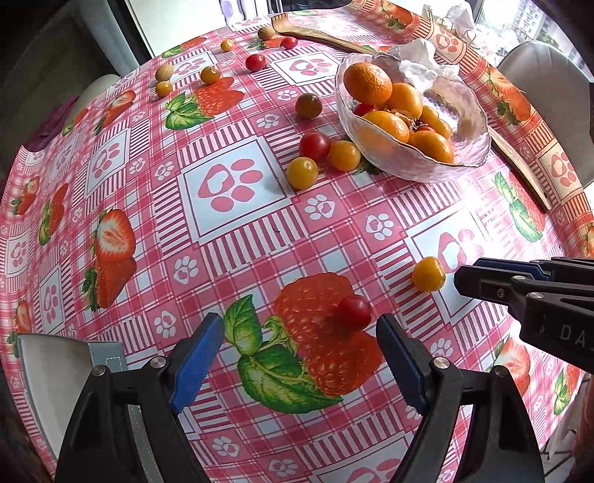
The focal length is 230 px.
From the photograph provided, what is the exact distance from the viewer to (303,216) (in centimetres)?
14.8

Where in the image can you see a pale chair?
(546, 70)

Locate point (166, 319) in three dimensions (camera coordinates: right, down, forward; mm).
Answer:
(-90, 45, 133)

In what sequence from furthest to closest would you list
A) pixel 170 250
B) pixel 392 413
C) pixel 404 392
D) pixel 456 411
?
pixel 170 250 → pixel 392 413 → pixel 404 392 → pixel 456 411

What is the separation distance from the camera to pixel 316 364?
4.87 inches

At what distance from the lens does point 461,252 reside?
0.451 feet

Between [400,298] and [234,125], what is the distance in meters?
0.190

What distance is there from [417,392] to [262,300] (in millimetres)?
99

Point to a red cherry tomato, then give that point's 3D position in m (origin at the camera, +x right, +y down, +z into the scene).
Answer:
(355, 312), at (0.030, 0.031, 0.117)

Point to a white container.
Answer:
[55, 386]

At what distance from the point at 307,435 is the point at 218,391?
0.208ft

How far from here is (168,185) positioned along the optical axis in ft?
0.524

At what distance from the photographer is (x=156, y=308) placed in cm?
13.4

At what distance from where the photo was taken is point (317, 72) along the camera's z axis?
0.193 metres

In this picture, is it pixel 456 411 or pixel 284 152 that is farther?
pixel 284 152

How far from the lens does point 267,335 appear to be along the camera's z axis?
129 mm

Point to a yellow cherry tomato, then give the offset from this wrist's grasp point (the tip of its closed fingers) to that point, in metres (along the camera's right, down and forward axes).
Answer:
(428, 274), offset (0.075, -0.023, -0.013)

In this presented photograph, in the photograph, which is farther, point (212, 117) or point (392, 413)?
point (212, 117)

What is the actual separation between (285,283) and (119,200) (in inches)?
6.76

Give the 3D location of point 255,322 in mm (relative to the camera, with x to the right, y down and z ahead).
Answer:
(-26, 41, 131)

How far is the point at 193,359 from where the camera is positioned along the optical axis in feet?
0.260

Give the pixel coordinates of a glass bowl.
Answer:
(438, 169)
